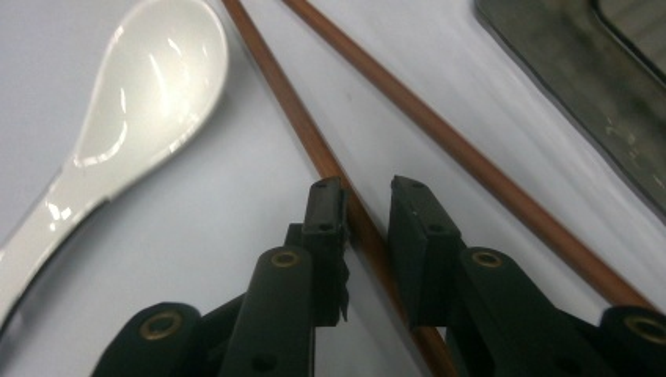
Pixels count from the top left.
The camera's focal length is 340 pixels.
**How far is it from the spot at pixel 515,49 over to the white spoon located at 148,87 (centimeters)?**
13.1

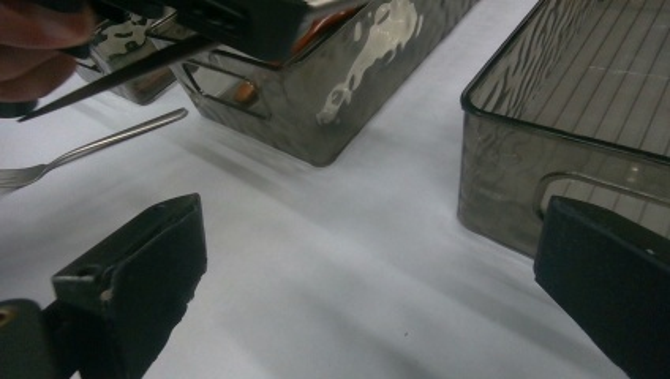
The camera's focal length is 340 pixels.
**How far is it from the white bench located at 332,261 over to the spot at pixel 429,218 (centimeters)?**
5.7

